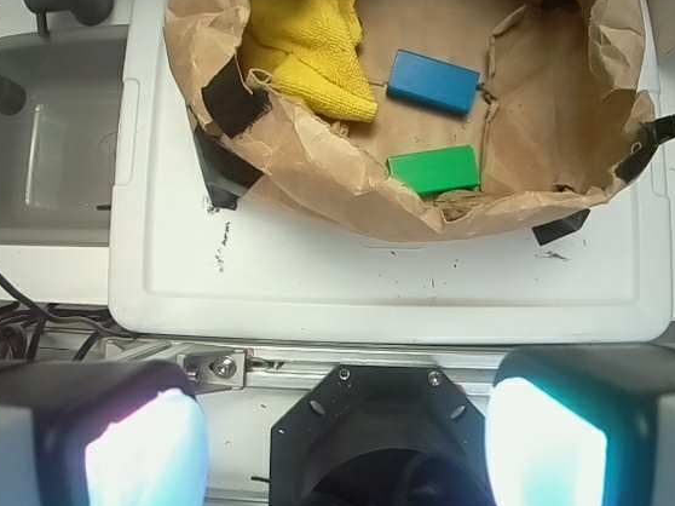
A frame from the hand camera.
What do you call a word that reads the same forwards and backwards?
A palindrome
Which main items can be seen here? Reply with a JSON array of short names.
["yellow cloth", "blue block", "green block", "brown paper bag", "black tape", "white plastic lid", "gray bin", "black cables"]
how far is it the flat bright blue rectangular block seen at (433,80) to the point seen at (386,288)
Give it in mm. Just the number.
149
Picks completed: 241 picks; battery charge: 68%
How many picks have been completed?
241 picks
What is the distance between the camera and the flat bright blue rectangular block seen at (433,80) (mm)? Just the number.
275
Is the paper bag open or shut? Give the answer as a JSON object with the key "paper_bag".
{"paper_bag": "open"}
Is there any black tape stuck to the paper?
Yes, there are pieces of black tape on the paper.
